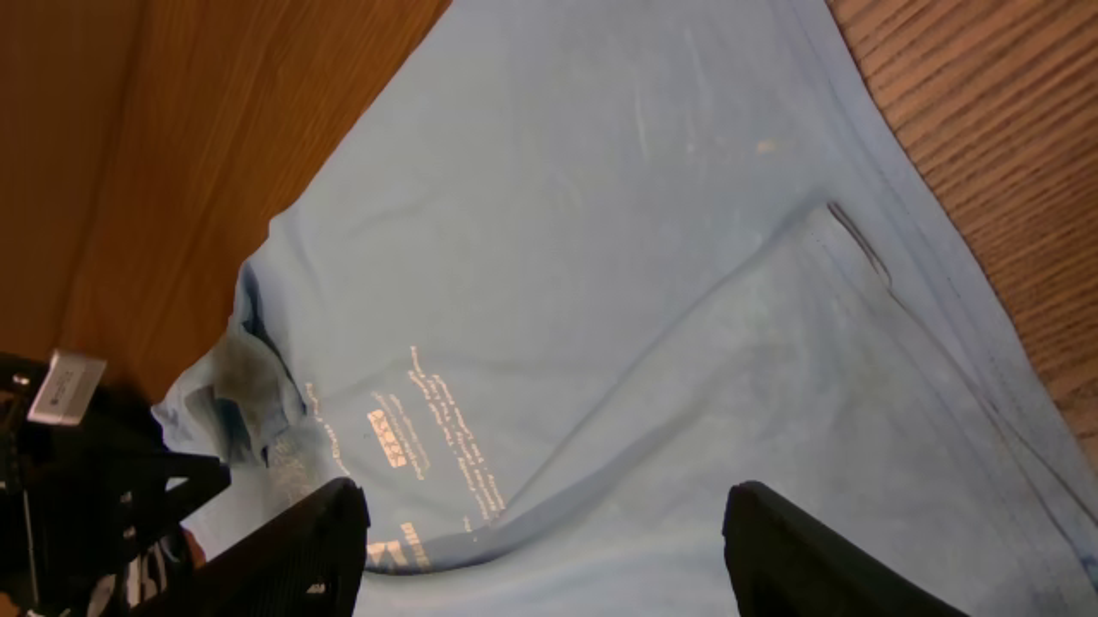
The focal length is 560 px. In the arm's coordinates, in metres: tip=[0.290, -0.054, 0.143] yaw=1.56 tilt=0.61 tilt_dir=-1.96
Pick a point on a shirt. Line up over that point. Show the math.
Shirt: at (601, 256)
Spot straight below the gripper: (758, 325)
Error right in the picture ≈ -0.071 m
Error up in the picture ≈ 0.022 m
Picture right, in the arm's axes = (cos(yaw), sin(yaw)) = (cos(1.56), sin(1.56)) = (0.011, 1.000)
Picture up, in the arm's axes = (-sin(yaw), cos(yaw)) = (-1.000, 0.011)
Move = error right * picture right + error up * picture up = -0.071 * (0.011, 1.000) + 0.022 * (-1.000, 0.011) = (-0.023, -0.071) m
Goal = tip + move = (0.290, -0.054) + (-0.023, -0.071) = (0.267, -0.125) m
Distance to move = sqrt((-0.023)^2 + (-0.071)^2) = 0.075 m
Lined up to begin with (within 0.02 m)? 0.075 >= 0.02, so no
